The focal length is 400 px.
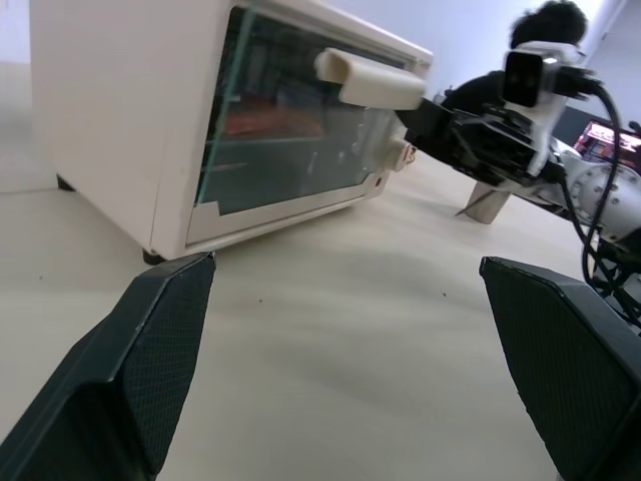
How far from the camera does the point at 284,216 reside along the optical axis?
0.32m

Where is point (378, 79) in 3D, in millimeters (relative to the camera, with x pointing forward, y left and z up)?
(262, -38, 108)

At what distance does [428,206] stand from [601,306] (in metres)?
0.47

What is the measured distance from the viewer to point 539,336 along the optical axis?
7.6 centimetres

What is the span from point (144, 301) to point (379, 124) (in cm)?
32.7

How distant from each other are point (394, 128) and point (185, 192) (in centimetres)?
24.5

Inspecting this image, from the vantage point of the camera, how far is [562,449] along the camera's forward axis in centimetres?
6.8

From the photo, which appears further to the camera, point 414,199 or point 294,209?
point 414,199

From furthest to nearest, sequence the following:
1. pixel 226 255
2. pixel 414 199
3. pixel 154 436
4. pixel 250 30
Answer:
pixel 414 199, pixel 226 255, pixel 250 30, pixel 154 436

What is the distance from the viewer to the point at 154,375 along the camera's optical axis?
0.07m

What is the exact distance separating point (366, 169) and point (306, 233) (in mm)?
96

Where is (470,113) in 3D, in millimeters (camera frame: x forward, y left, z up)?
(318, -121, 104)

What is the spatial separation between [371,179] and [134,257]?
0.825 ft

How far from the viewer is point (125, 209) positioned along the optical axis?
0.25 m

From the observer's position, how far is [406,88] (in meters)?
0.29

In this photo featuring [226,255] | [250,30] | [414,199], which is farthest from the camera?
[414,199]

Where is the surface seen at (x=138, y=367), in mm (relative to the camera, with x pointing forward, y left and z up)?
(61, 28, -20)

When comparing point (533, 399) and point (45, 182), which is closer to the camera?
point (533, 399)

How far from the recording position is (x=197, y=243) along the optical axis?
0.25 metres

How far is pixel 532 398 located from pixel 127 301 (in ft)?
0.26

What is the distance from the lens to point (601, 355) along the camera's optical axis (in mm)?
61

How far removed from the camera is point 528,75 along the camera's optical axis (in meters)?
0.29
